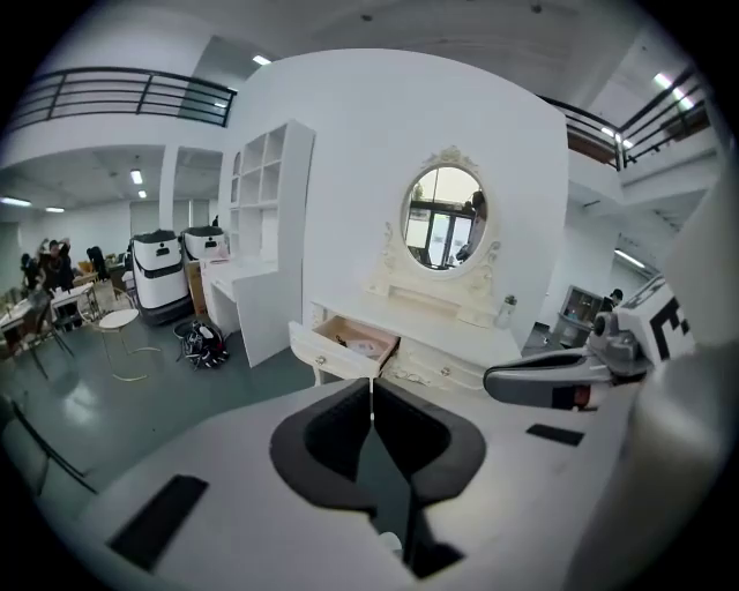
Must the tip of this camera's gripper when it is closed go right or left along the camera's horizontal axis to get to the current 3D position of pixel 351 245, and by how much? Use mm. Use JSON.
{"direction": "left", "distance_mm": 126}

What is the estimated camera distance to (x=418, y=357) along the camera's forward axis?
2.091 feet

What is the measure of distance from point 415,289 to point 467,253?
0.328 m

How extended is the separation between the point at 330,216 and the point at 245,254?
1071 millimetres

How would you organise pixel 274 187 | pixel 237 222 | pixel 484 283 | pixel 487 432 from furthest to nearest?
pixel 237 222 > pixel 274 187 > pixel 484 283 > pixel 487 432

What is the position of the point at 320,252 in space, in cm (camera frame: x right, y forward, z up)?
(-37.7, 129.7, 33.8)

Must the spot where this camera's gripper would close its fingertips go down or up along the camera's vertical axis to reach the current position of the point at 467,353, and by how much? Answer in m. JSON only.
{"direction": "down", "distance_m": 0.147}

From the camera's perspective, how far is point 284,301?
1357mm

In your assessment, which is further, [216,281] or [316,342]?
[216,281]

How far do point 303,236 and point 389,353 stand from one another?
1.184m

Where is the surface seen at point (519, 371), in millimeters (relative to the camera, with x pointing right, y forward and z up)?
(119, 107, -60)

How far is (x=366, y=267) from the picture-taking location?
1118mm

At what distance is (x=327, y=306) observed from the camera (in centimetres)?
77.0

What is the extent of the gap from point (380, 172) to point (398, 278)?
0.657m

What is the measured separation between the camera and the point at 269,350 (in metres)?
1.322

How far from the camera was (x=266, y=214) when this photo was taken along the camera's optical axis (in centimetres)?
153.9

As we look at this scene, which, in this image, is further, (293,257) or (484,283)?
(293,257)

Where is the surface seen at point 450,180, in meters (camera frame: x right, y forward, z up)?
(0.420, 0.749, 0.593)

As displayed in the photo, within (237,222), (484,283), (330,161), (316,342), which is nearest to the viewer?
(316,342)

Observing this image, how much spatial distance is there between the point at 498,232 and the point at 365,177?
829 mm

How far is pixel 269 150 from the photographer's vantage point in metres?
1.041

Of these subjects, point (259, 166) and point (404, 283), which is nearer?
point (404, 283)

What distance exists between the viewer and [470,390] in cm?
53.6

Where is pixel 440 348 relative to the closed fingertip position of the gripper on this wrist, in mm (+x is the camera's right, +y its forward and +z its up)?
(240, 456, -129)

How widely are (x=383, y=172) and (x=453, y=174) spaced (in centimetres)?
39.9

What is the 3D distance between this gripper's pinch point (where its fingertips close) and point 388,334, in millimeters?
668

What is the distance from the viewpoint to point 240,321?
1.038m
